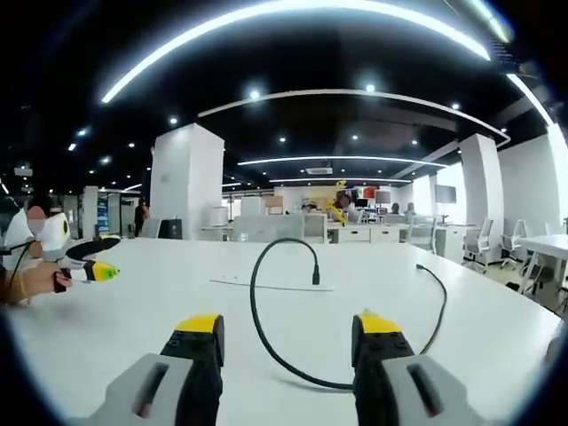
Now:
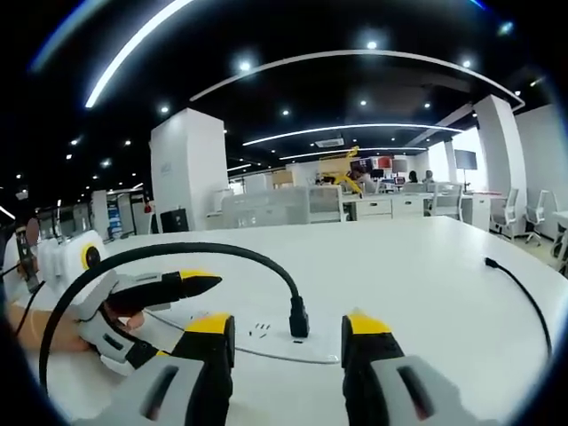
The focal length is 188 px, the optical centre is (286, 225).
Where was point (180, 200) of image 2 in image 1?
[177, 210]
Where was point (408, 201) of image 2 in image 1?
[386, 230]
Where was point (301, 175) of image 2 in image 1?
[290, 200]
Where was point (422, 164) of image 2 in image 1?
[406, 196]
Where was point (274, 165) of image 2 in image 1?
[263, 186]
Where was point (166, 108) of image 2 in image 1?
[175, 120]
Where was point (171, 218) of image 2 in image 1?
[168, 227]
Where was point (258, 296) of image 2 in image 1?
[288, 275]
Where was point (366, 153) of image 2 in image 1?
[353, 182]
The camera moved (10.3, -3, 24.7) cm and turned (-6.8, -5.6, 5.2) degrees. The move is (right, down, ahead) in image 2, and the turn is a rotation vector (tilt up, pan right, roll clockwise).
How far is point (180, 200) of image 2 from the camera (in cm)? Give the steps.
Match in image 1: (177, 210)
Lens distortion: too large to triangulate
Depth by eye ≈ 253.8 cm
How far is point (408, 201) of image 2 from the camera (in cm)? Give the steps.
Match in image 1: (386, 230)
Lens distortion: too large to triangulate
Depth by eye ≈ 173.5 cm
